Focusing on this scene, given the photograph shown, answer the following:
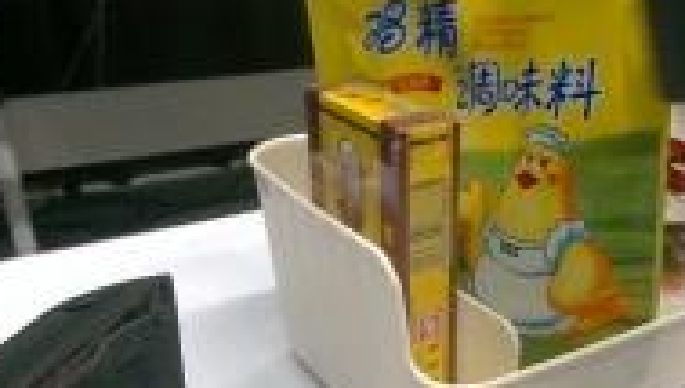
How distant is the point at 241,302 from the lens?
1.307 feet

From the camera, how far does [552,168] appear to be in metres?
0.262

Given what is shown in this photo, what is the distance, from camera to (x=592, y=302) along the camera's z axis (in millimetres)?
269

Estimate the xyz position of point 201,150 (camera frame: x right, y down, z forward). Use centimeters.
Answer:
(-35.6, -10.7, 217.7)

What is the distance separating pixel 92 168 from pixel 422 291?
6.686 feet

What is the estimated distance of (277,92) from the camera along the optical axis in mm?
1974

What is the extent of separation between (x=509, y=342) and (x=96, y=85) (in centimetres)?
181.0

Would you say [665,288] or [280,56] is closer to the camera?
[665,288]

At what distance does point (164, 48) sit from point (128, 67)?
9.1 centimetres

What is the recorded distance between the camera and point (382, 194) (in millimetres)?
251

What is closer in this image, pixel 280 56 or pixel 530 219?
pixel 530 219

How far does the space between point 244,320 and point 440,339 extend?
0.138 meters

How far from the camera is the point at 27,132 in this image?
1.750 m

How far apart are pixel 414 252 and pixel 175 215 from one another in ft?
6.330

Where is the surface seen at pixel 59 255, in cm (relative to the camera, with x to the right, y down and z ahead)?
(-14.8, 3.5, 45.2)

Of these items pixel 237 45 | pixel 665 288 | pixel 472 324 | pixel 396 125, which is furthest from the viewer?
pixel 237 45

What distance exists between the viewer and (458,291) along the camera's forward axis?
26.7 centimetres

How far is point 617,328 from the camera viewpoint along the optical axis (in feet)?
0.886

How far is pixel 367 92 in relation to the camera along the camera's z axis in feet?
0.886

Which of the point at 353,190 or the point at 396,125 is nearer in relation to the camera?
the point at 396,125

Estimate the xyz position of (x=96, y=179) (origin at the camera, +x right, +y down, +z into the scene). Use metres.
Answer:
(-0.632, -0.029, 2.229)

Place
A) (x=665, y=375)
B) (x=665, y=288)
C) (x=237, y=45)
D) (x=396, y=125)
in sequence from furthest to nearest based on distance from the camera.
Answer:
(x=237, y=45) > (x=665, y=288) > (x=665, y=375) > (x=396, y=125)

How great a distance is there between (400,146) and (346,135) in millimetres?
31
